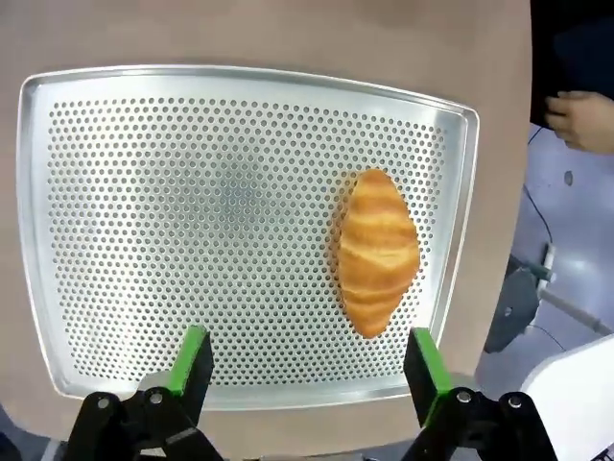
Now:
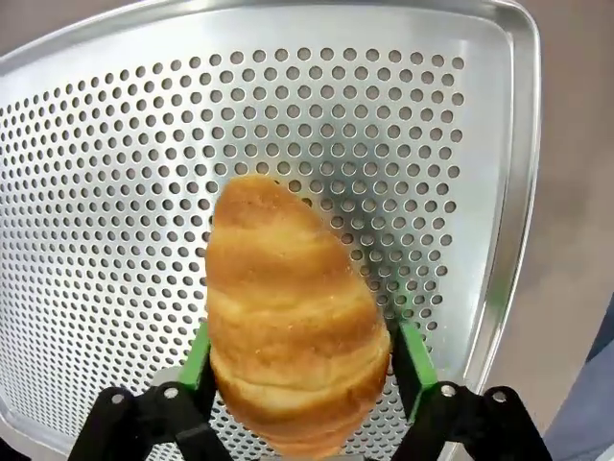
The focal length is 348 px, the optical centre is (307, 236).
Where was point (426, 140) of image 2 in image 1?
[430, 163]
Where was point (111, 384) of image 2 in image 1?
[230, 308]
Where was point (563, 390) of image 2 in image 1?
[493, 302]
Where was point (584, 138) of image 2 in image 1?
[494, 166]
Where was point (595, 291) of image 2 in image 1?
[502, 240]
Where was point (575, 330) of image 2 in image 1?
[494, 262]
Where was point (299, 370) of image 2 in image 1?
[405, 244]
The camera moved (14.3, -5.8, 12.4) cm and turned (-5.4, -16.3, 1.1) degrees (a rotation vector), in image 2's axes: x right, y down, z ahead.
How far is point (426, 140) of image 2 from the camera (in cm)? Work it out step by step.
Same point in image 1: (430, 163)
Lens distortion: too large to triangulate
Estimated depth ≈ 12.2 cm
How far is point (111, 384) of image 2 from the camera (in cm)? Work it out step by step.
Same point in image 1: (230, 308)
Lens distortion: too large to triangulate
Estimated depth ≈ 18.1 cm
